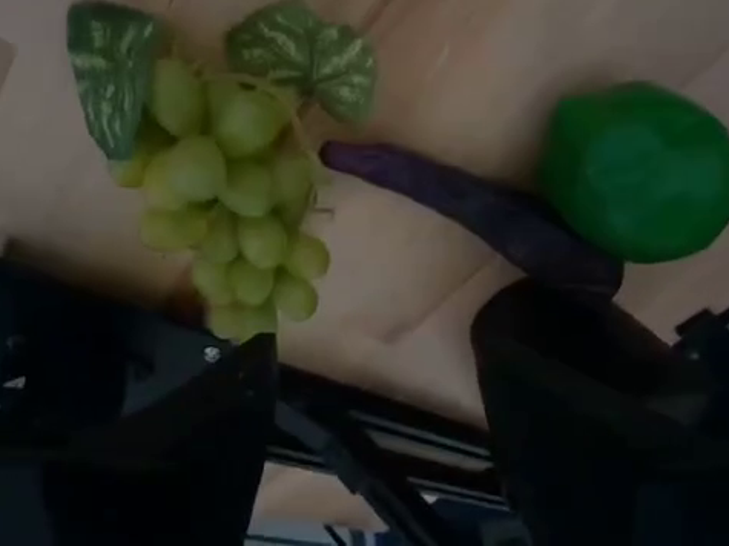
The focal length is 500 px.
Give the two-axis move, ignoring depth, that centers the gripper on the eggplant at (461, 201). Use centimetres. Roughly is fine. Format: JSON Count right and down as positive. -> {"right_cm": 4, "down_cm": -1}
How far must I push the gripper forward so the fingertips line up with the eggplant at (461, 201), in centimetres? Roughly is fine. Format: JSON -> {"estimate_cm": 13}
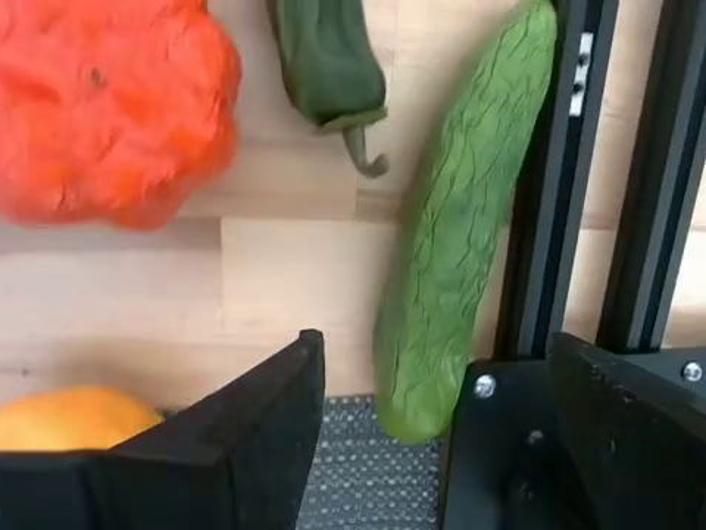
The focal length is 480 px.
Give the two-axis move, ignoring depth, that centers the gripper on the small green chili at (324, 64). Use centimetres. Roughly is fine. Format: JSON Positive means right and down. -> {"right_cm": -3, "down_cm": -6}
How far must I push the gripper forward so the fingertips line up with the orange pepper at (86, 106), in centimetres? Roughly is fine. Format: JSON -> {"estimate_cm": 2}
